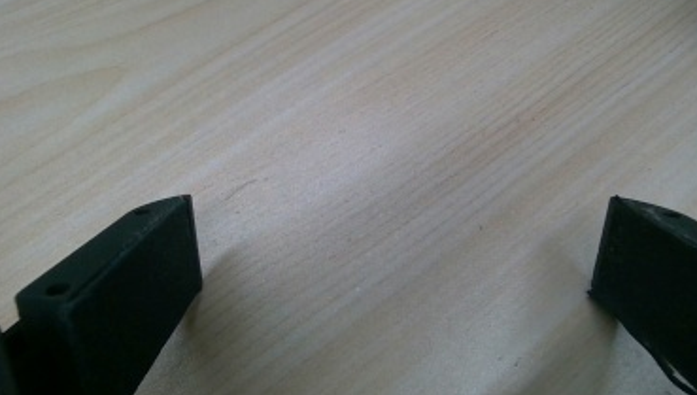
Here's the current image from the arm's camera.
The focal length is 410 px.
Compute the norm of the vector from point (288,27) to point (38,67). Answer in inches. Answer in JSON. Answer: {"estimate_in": 3.1}
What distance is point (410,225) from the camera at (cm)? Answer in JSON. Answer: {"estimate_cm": 10.6}
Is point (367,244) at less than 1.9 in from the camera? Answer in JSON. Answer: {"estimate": false}
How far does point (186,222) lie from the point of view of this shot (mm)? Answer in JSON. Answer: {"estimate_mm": 80}
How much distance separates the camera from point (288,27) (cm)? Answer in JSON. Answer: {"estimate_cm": 13.5}
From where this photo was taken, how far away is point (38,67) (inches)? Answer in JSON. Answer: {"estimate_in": 5.1}
